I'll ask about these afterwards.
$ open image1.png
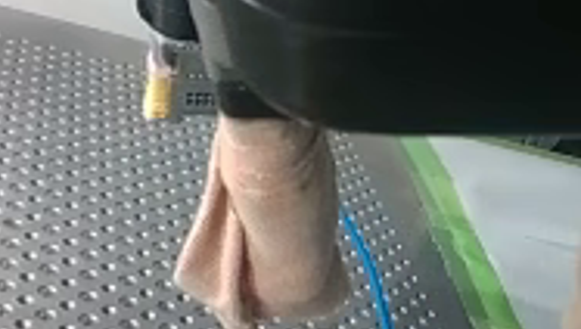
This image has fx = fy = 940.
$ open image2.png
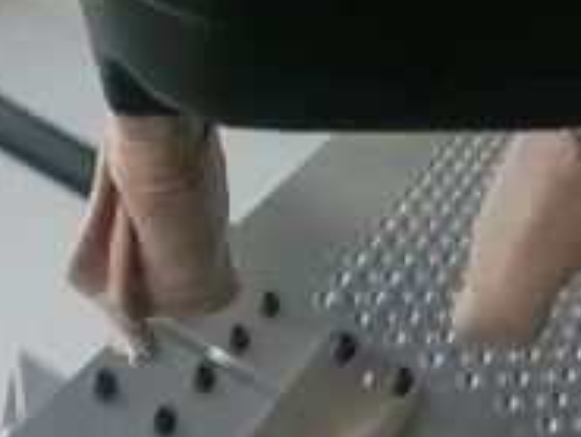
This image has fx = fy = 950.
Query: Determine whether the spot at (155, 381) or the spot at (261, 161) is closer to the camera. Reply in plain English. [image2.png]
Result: Between the spot at (155, 381) and the spot at (261, 161), the one more in the foreground is the spot at (155, 381).
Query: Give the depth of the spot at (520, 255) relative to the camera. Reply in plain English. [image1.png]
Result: The distance between the lens and the spot at (520, 255) is 718 millimetres.
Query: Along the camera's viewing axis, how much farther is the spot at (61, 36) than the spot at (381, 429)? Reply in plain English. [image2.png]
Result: From the viewpoint, the spot at (61, 36) is farther than the spot at (381, 429) by approximately 1515 millimetres.
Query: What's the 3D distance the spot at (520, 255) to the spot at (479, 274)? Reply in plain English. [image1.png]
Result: distance from the spot at (520, 255) to the spot at (479, 274) is roughly 66 millimetres
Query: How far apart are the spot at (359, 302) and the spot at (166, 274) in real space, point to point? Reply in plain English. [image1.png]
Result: A string stretched from the spot at (359, 302) to the spot at (166, 274) would measure 121 millimetres.
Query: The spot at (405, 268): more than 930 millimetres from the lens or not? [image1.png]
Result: nope
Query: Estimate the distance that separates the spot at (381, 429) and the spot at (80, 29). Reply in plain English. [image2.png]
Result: The distance separating the spot at (381, 429) and the spot at (80, 29) is roughly 1688 millimetres.
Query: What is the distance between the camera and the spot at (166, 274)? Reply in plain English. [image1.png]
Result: Looking through the camera, the spot at (166, 274) is about 550 millimetres away.
